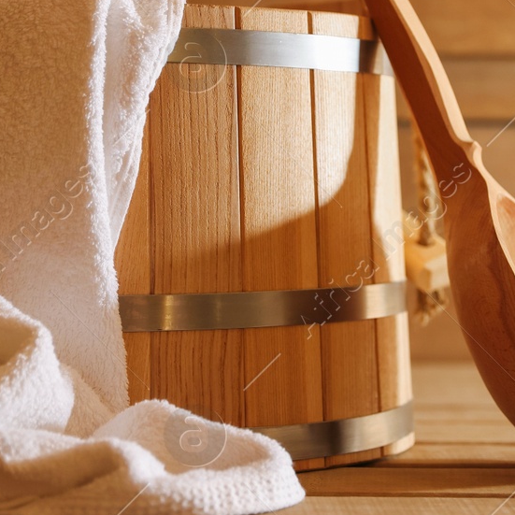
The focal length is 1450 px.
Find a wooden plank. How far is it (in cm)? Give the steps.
Pixel: (278, 229)
Opposite edges: (272, 11), (284, 423)
Apparent size = √((284 − 272)² + (423 − 11)²) = 412 px
Physical size ≈ 17.6 cm
Distance from the camera = focal length × physical size ÷ apparent size = 1450 × 17.6 ÷ 412 = 61.9 cm
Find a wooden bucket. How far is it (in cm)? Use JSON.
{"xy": [222, 232], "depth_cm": 60.7}
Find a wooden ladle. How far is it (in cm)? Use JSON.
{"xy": [498, 243], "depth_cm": 62.9}
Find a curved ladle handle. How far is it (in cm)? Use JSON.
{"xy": [387, 19], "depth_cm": 66.1}
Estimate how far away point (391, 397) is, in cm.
65.7
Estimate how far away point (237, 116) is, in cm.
60.9
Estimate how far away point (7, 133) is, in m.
0.585
